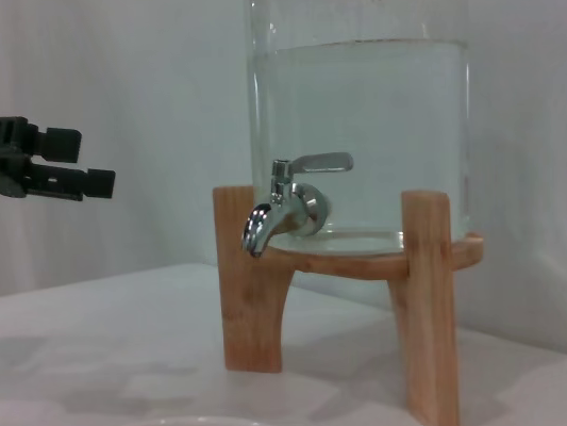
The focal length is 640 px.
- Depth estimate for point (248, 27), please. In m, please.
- 0.427 meters
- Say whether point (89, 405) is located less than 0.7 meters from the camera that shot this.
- yes
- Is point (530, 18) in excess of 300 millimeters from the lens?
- yes
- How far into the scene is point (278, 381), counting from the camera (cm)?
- 49.2 centimeters
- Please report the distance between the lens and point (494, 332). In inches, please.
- 22.8 inches
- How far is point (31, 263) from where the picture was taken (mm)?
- 1404 millimeters
